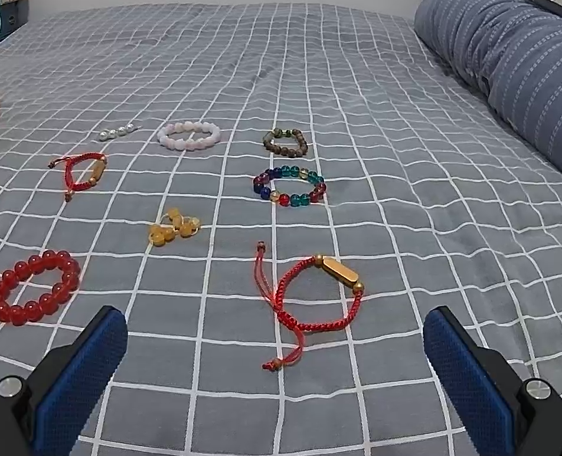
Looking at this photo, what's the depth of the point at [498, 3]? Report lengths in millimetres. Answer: ~570 millimetres
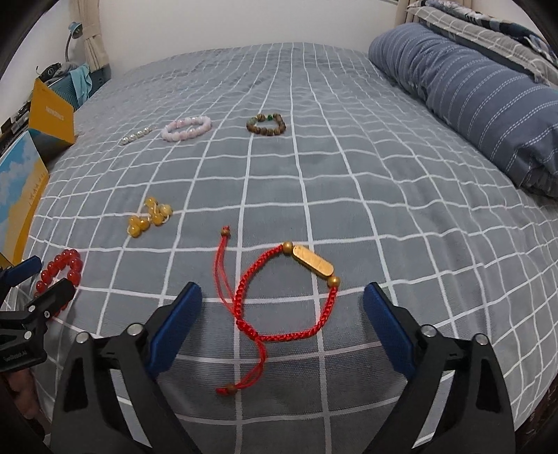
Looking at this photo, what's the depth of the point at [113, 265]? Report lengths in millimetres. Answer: ~127 millimetres
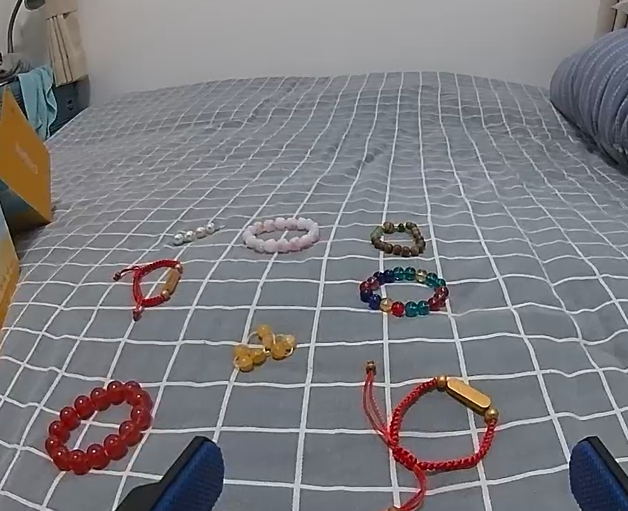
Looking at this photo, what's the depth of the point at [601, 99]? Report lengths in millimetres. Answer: ~671 millimetres
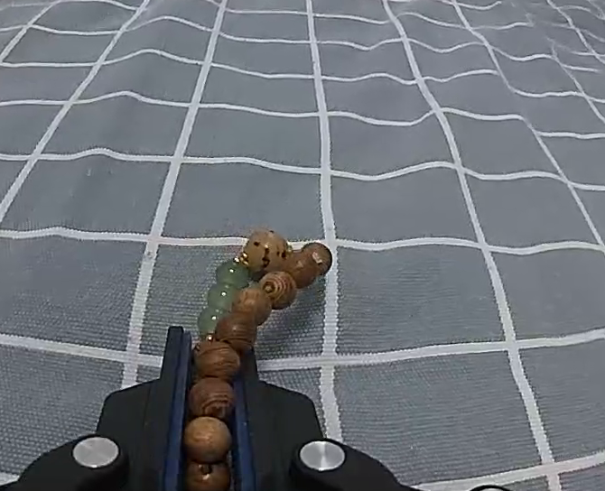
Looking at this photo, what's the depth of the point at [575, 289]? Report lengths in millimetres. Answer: ~157 millimetres
